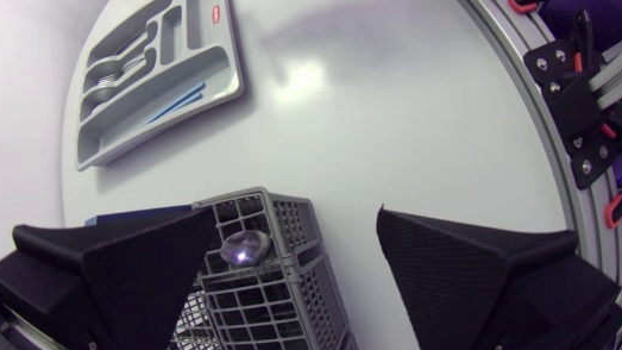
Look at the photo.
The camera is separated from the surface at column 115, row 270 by 1.9 in.
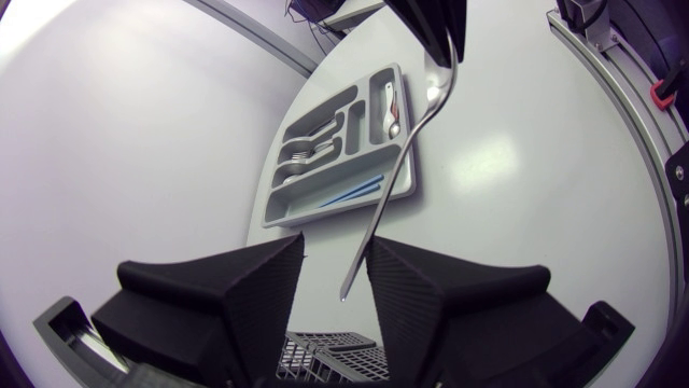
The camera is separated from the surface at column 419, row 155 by 13.9 in.
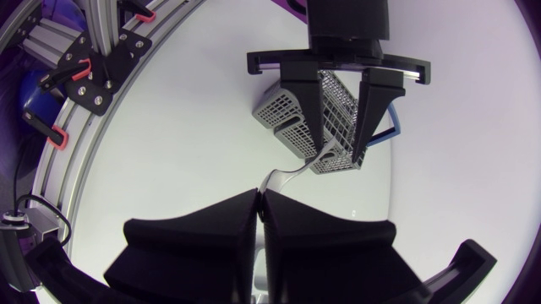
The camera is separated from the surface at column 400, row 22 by 32.3 in.
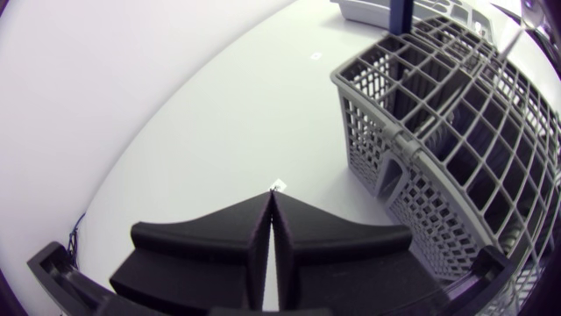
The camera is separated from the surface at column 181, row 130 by 13.3 in.
